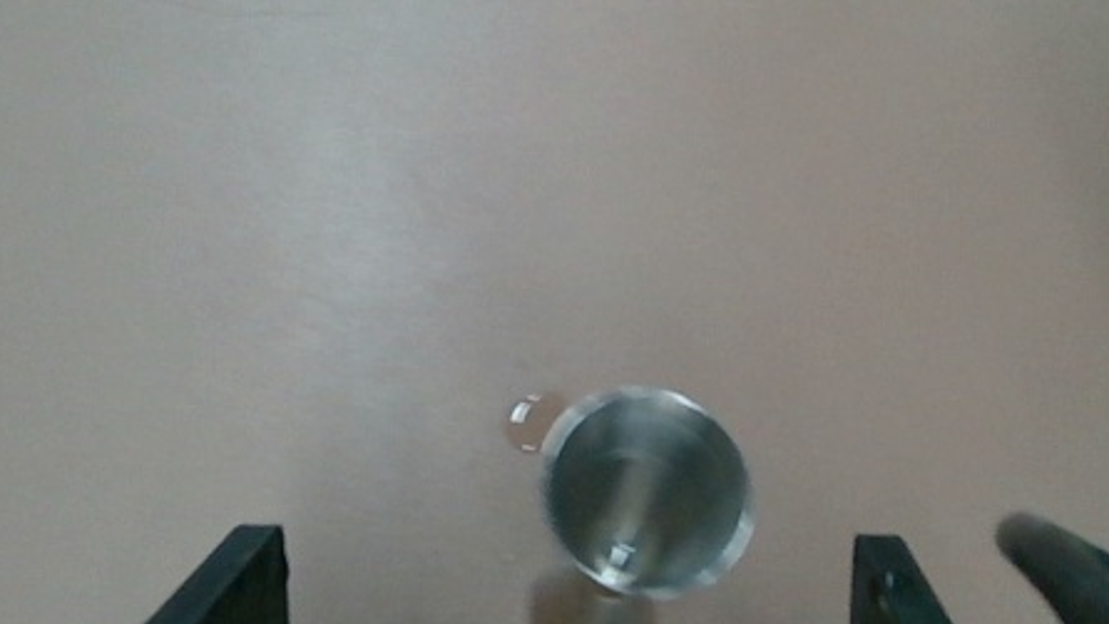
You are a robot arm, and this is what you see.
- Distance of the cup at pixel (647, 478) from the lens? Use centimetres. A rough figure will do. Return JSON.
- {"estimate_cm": 24}
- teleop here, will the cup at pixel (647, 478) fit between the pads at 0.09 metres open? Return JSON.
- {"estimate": true}
